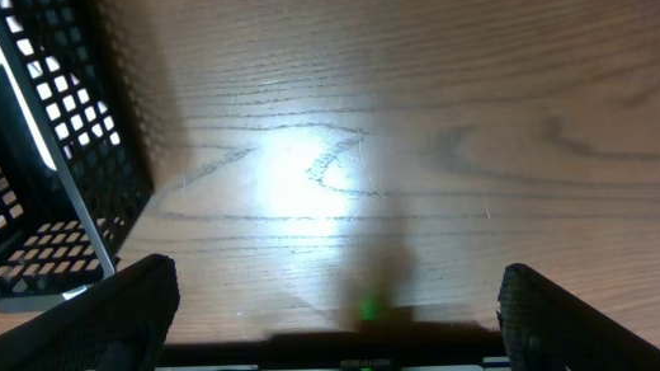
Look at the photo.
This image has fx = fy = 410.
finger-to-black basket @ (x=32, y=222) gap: 338 millimeters.
